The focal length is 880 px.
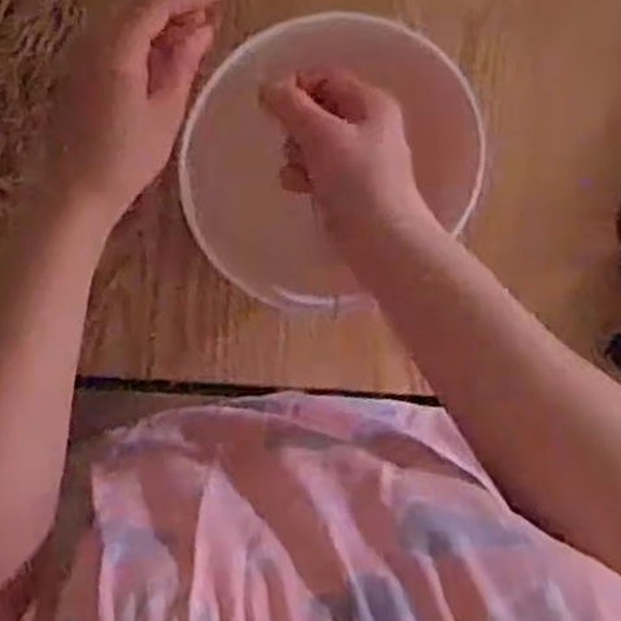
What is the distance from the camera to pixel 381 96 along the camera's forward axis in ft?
1.574

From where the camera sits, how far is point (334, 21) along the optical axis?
478 mm

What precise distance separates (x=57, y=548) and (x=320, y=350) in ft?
0.941

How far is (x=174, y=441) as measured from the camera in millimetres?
523

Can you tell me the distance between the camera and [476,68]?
0.642 metres

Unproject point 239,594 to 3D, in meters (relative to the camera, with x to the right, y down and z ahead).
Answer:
(-0.028, 0.105, 0.339)

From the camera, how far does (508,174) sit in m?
0.679

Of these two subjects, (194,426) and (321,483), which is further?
(194,426)

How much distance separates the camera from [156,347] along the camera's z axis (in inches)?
24.91

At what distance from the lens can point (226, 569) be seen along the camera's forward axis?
0.351 meters

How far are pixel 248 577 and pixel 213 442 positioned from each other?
0.161m

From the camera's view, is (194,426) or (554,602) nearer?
(554,602)

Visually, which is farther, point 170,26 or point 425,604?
point 170,26

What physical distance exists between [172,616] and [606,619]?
150mm

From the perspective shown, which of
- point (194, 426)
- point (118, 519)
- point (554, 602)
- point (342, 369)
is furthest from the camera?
point (342, 369)

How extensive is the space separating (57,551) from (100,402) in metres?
0.246

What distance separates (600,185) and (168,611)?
482 millimetres

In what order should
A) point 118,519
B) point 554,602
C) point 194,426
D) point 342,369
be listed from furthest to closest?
point 342,369 > point 194,426 > point 118,519 > point 554,602

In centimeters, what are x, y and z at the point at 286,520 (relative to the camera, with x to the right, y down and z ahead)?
(-1.2, 9.2, 40.7)

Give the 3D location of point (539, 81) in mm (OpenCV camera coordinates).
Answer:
(162, -167, 672)

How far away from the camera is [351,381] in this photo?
2.148 ft

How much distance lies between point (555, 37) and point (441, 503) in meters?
0.403

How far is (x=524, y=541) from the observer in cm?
37.8
